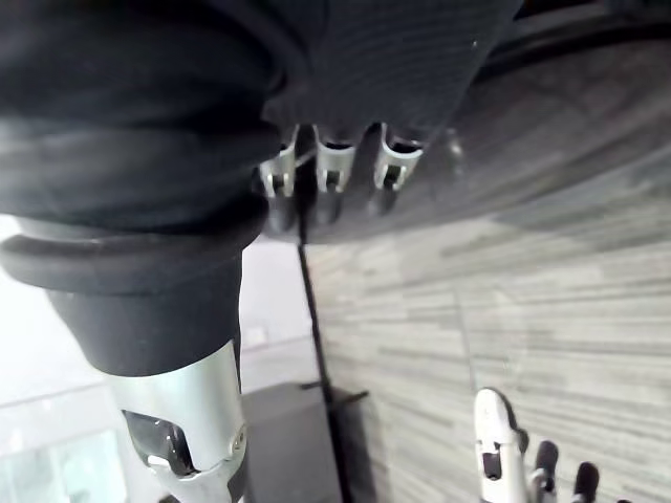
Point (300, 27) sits 5.0 centimeters from the camera.
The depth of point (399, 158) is 8.4 centimeters.
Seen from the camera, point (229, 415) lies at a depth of 8.8 centimeters.
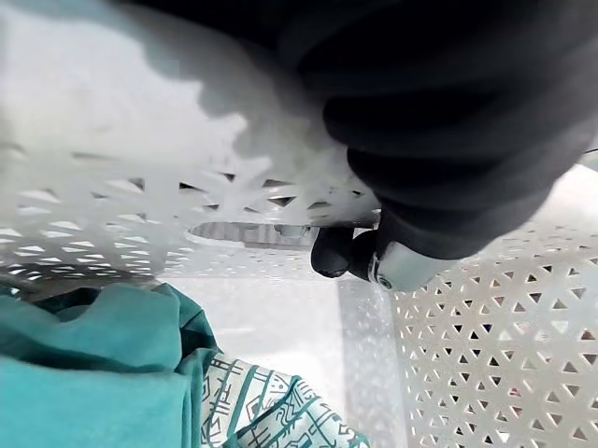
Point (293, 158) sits 6.1 centimeters from the camera.
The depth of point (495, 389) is 18.3 centimeters.
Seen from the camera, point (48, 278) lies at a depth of 15.2 centimeters.
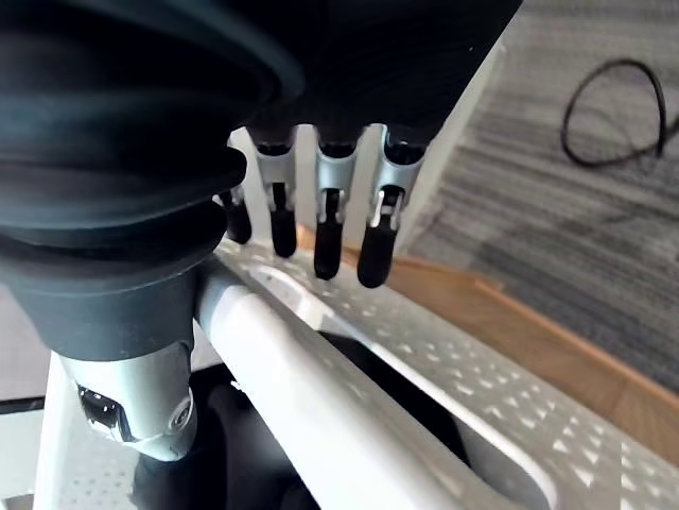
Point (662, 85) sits 37.2 centimeters from the camera.
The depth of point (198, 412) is 11.6 centimeters.
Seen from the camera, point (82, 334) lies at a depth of 5.4 centimeters.
